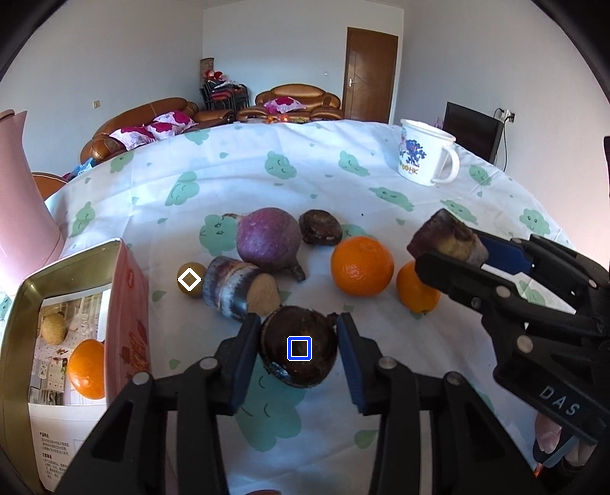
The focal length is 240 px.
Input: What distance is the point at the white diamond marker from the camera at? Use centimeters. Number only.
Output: 15.3
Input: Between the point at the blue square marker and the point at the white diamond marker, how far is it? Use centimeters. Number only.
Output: 9.7
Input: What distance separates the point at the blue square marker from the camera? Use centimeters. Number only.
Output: 10.2
